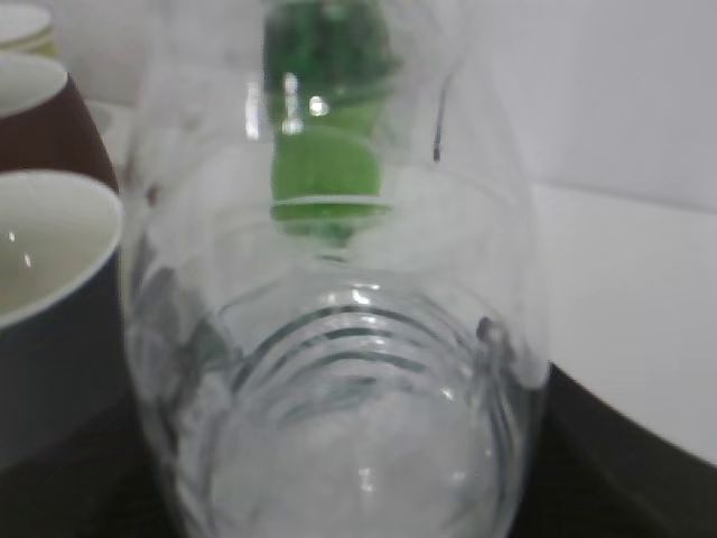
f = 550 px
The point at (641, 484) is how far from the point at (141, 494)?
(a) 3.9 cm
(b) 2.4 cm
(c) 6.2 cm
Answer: (c) 6.2 cm
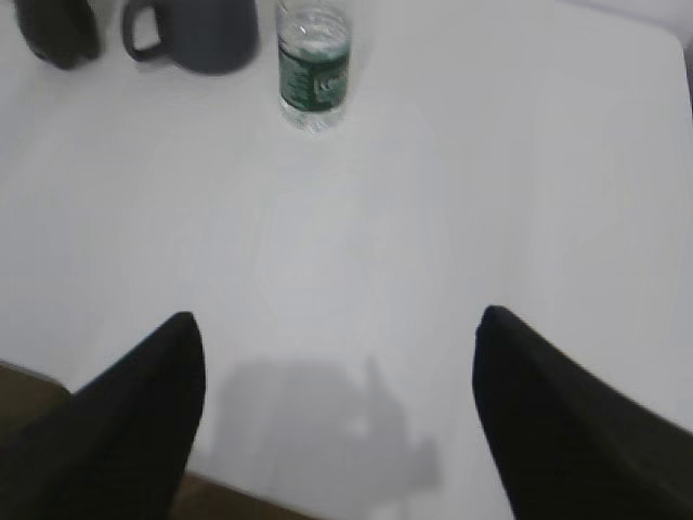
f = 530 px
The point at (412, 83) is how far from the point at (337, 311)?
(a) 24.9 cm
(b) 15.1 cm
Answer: (a) 24.9 cm
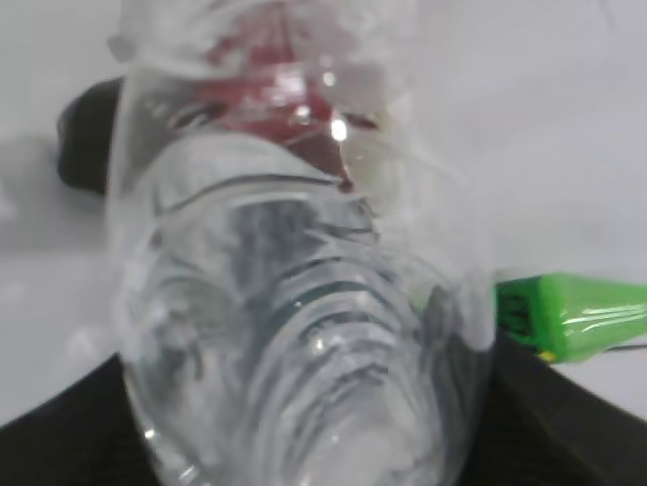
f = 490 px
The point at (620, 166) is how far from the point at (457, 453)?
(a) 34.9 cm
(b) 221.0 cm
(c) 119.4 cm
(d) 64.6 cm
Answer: (a) 34.9 cm
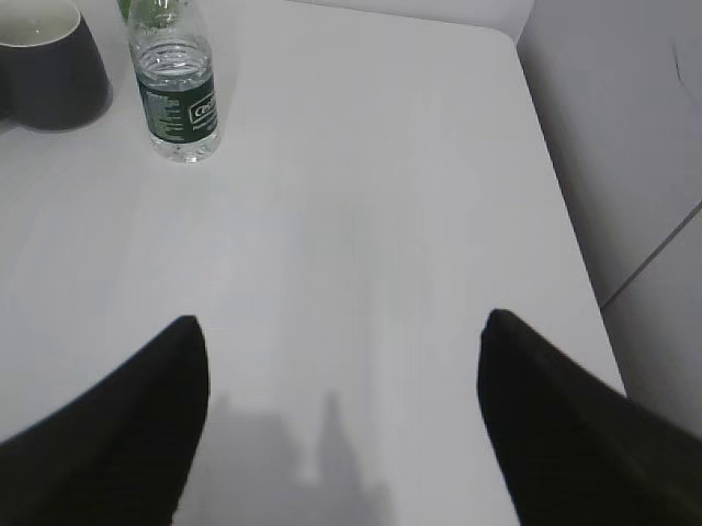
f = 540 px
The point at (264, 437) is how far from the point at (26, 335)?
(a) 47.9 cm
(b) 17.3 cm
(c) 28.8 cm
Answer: (b) 17.3 cm
